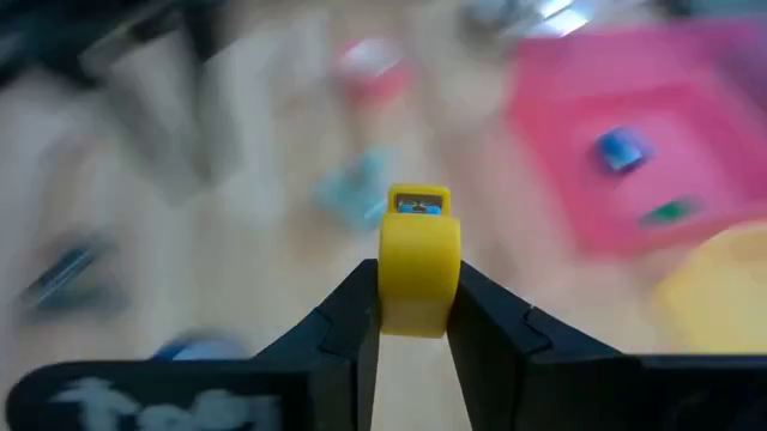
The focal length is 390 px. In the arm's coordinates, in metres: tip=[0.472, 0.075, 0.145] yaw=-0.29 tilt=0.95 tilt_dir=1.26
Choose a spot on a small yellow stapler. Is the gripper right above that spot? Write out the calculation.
Small yellow stapler: pixel (418, 259)
Going straight down, the gripper lands at: (419, 281)
Gap right in the image ~ -0.003 m
Gap up in the image ~ -0.006 m (as if seen from straight overhead; perspective puts the point's pixel above the landing spot)
Image right, in the arm's axes = (cos(yaw), sin(yaw)) = (cos(-0.29), sin(-0.29)) = (0.958, -0.286)
Image up, in the arm's axes = (-sin(yaw), cos(yaw)) = (0.286, 0.958)
Move = gap right * image right + gap up * image up = -0.003 * (0.958, -0.286) + (-0.006) * (0.286, 0.958) = (-0.005, -0.005) m
New position = tip + move = (0.472, 0.075) + (-0.005, -0.005) = (0.467, 0.070) m
Length of the move = sqrt((-0.005)**2 + (-0.005)**2) = 0.007 m
Lined up (within 0.02 m)? 0.007 < 0.02, so yes
